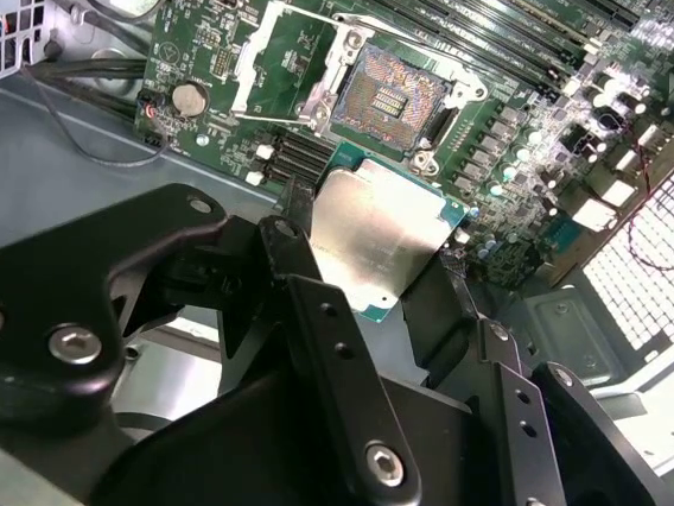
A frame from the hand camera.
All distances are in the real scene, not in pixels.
* **the spot at (673, 76) to the spot at (618, 269) dist:** 11.8 centimeters
* **the spot at (150, 68) to the spot at (5, 105) dist:** 8.8 centimeters
* **the spot at (535, 134) to the spot at (246, 185) dist:** 19.2 centimeters
* **the spot at (535, 134) depth estimate:** 29.4 centimeters
* **foreground pick, the spot at (119, 223) vs the spot at (618, 269):** the spot at (119, 223)
* **depth of the spot at (246, 185):** 32.5 centimeters
